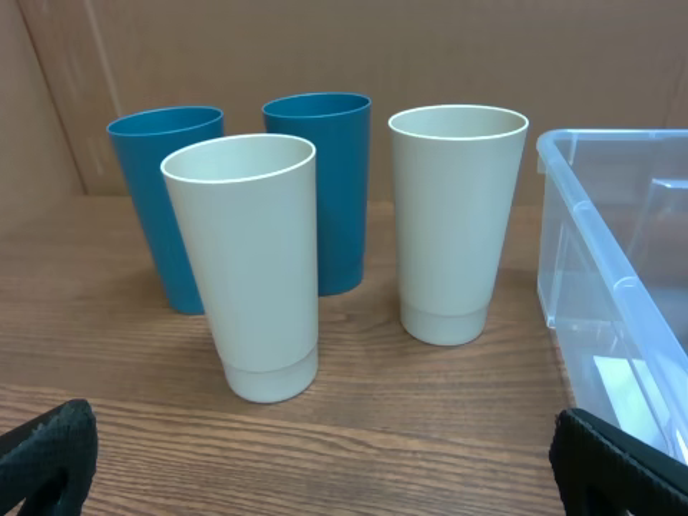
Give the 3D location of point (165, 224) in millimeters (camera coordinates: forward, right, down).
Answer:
(370, -144, -27)

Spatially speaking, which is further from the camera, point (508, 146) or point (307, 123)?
point (307, 123)

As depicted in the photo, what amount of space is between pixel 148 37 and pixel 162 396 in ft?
1.533

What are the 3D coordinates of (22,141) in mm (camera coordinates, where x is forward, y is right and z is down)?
(617, -440, -160)

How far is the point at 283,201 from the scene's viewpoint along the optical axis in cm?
25.0

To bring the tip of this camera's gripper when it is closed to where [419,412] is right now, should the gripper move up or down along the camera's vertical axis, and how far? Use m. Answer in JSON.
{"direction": "down", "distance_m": 0.069}

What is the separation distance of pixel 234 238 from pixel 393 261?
26.2 centimetres

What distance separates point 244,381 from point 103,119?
0.519 metres

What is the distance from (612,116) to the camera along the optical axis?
0.527 m

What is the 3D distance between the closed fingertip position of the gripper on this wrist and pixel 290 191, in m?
0.173

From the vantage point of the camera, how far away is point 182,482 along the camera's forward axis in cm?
27.2

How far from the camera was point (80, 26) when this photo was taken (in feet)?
1.934

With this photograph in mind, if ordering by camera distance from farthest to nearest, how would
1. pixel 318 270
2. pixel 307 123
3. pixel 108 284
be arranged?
pixel 108 284, pixel 318 270, pixel 307 123

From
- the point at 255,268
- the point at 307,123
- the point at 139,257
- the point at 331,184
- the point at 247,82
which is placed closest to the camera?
the point at 255,268

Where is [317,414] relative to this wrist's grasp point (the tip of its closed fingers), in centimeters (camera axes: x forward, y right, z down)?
(21.8, -1.4, 7.2)

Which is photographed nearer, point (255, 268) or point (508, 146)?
point (255, 268)

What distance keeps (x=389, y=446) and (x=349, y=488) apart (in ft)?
0.123

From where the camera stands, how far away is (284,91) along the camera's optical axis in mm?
580

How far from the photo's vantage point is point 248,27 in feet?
1.802

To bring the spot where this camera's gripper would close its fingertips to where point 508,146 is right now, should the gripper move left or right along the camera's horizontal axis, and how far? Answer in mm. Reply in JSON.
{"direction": "right", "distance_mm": 103}

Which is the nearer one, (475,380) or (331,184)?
(475,380)

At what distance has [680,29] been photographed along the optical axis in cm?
47.6

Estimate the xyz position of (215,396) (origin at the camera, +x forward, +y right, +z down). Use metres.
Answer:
(0.331, -0.092, 0.100)

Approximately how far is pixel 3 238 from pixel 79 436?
0.638 m

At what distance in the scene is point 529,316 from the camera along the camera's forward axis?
0.396m

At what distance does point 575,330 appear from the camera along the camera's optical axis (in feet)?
0.988

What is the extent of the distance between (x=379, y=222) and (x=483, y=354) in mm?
250
